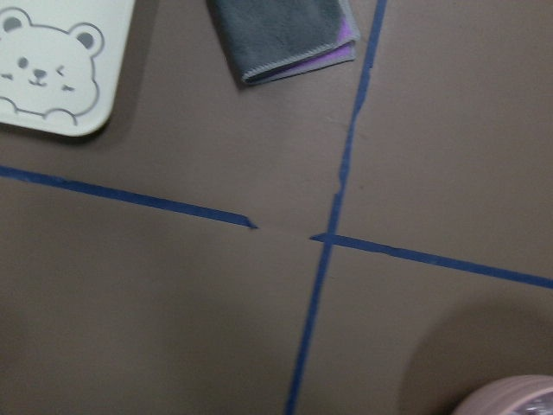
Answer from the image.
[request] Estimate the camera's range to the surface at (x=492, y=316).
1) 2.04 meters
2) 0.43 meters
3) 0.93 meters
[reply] 2
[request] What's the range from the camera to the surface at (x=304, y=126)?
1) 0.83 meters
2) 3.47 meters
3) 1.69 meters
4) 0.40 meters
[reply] 4
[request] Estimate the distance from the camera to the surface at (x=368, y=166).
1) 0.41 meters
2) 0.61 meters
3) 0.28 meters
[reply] 1
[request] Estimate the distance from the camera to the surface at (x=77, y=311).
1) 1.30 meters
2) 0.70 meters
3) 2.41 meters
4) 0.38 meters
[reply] 4
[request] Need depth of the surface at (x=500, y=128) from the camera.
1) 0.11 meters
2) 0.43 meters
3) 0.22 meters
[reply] 2
